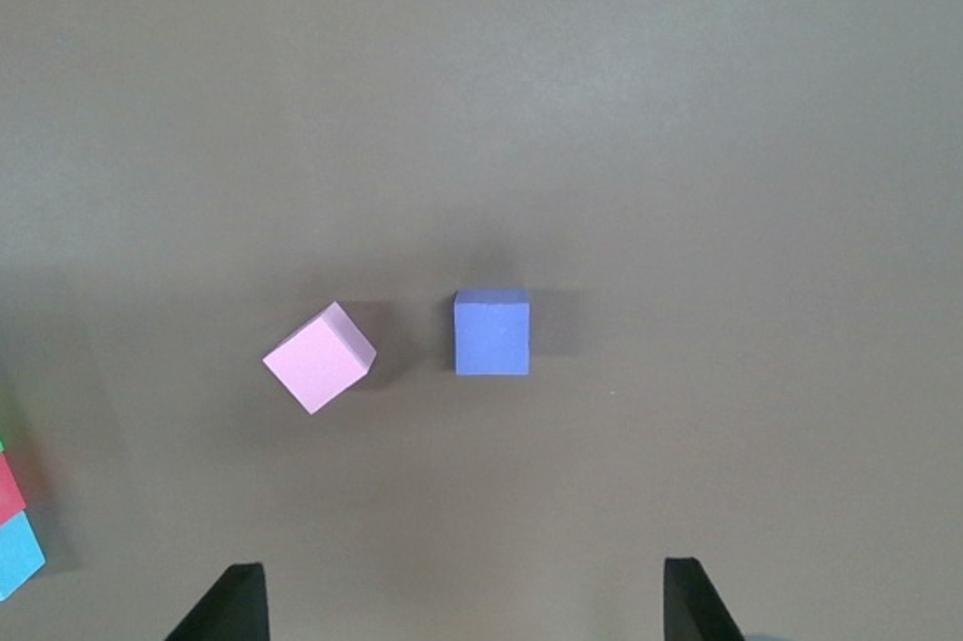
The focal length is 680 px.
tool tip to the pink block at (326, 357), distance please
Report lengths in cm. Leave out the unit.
40.2
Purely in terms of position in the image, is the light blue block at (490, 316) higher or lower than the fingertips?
higher
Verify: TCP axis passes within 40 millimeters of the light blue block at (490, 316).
yes
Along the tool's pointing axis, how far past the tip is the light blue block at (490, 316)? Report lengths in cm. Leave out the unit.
38.1
